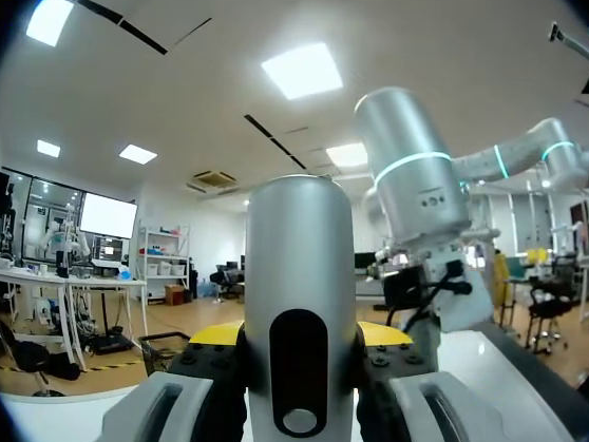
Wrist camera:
the spot at pixel x=436, y=120 camera distance (metres): 2.19
the spot at pixel x=201, y=184 camera distance (metres): 4.50
the spot at pixel x=146, y=202 depth from viewpoint (metres): 4.16
the spot at pixel x=164, y=346 z distance from camera (metres): 0.23
extra depth of the spot at pixel x=210, y=284 over the spot at pixel x=472, y=147 (metres): 2.67
the spot at pixel x=119, y=180 camera range (metres): 3.87
dist the spot at pixel x=436, y=120 to the spot at pixel x=201, y=184 (metres): 4.46
